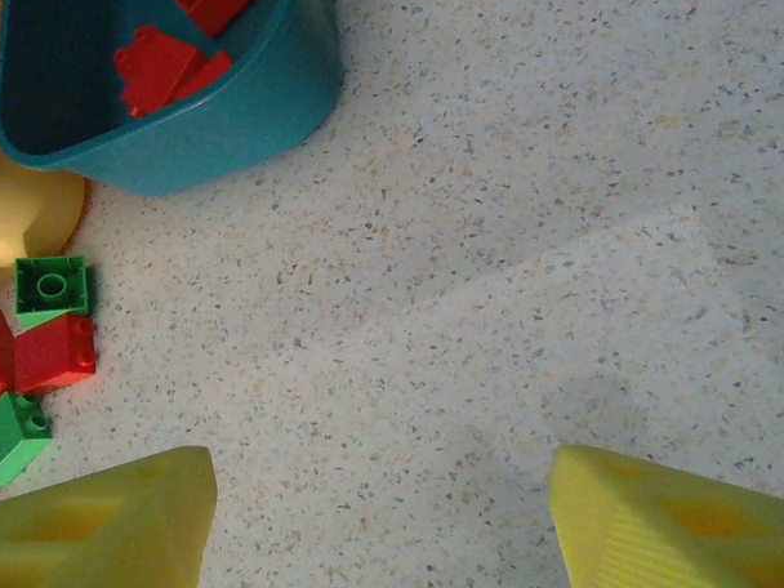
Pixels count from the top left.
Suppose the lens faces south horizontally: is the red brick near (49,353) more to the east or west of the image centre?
East

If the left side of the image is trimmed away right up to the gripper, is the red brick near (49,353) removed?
Yes

